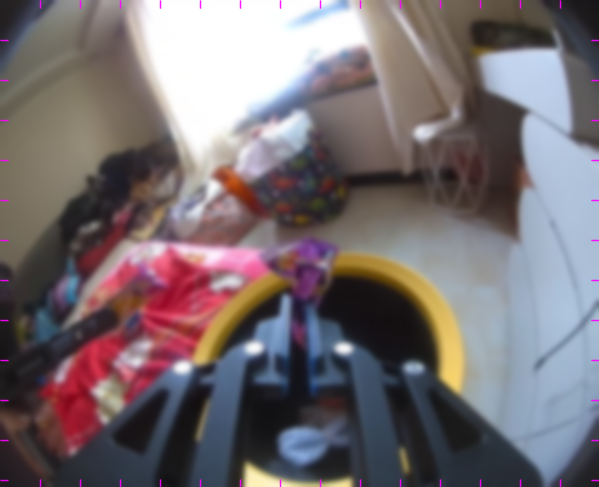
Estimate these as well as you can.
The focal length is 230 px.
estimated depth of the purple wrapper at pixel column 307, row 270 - 124mm.
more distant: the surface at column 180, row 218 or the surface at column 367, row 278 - The surface at column 180, row 218.
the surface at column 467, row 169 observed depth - 738mm.
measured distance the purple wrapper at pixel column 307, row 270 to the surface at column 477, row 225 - 1072mm.
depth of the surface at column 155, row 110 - 1756mm.
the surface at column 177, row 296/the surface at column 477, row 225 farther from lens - The surface at column 477, row 225.
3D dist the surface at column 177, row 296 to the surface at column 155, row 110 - 2417mm.
